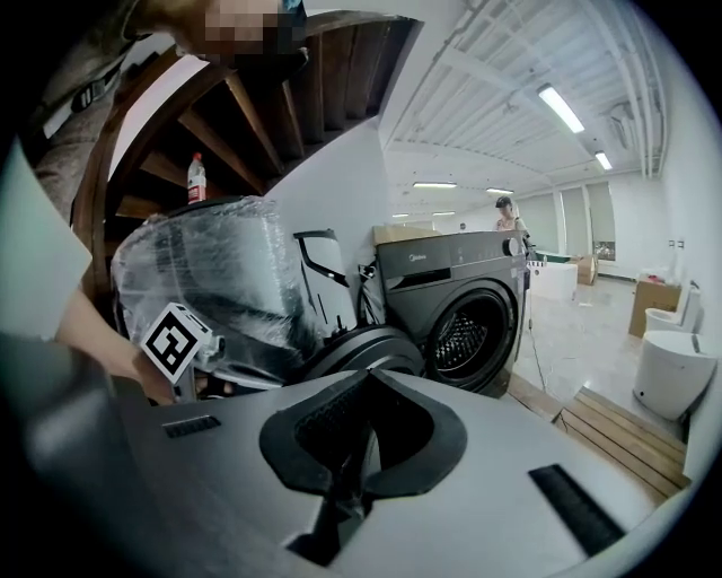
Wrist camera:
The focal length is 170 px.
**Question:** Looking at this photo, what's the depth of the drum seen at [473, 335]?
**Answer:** 708 mm

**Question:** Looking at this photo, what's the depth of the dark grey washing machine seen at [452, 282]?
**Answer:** 461 mm

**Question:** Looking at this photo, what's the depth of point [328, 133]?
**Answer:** 1400 mm

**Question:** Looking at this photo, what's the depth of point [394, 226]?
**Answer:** 1359 mm

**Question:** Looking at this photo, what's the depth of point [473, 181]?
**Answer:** 3719 mm

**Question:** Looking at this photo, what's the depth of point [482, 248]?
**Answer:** 465 mm

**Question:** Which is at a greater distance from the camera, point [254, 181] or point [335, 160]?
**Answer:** Point [335, 160]

